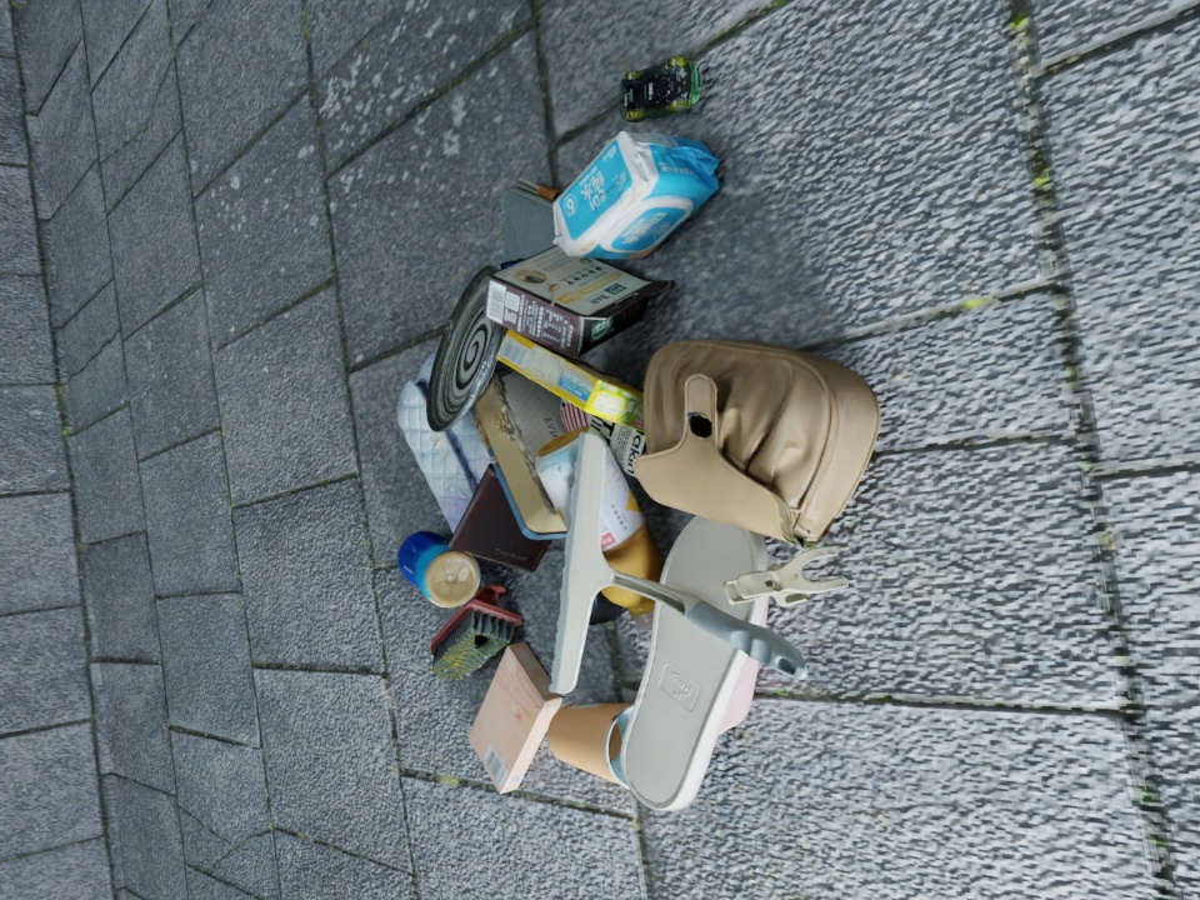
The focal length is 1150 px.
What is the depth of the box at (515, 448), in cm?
111.8
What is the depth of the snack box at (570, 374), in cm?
101.0
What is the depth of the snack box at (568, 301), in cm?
101.7
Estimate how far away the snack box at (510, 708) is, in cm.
125.5
